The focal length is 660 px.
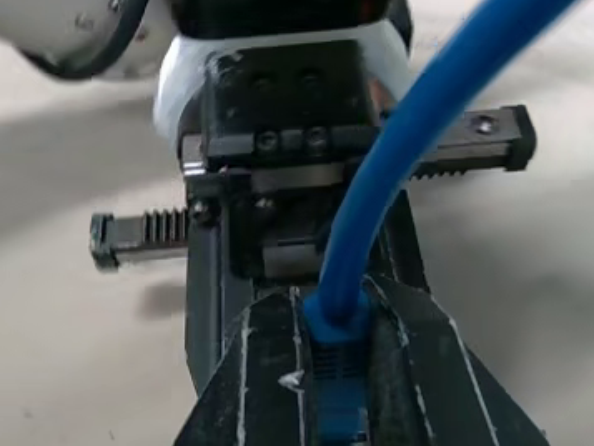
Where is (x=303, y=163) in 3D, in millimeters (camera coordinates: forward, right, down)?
(132, 1, -12)

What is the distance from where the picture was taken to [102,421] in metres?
0.158

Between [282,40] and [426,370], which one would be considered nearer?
[426,370]

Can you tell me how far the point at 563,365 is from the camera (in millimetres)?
163

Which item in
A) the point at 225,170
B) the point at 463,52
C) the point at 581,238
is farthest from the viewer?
the point at 581,238

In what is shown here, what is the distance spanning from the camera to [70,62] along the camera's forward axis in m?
0.211

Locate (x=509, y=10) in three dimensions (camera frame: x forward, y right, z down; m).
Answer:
(0.057, 0.018, -0.018)

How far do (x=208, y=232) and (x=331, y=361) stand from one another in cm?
5.6

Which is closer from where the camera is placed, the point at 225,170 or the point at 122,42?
the point at 225,170

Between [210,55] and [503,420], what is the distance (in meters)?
0.105

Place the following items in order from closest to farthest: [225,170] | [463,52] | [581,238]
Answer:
[463,52]
[225,170]
[581,238]

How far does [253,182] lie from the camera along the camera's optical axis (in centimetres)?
13.3

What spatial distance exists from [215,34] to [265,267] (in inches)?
1.95

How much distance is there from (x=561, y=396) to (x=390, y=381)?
10.2cm

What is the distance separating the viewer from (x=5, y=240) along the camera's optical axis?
207 millimetres

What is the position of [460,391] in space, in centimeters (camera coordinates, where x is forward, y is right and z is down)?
(6.8, 1.7, 1.7)

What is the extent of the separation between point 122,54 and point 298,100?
9.5 cm

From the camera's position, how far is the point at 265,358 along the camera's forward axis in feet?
0.239

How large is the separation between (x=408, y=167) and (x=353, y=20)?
7.8 centimetres

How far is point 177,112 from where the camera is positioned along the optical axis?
0.531 feet

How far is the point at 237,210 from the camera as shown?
13.4cm

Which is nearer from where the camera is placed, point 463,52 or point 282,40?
point 463,52

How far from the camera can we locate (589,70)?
26.5 centimetres
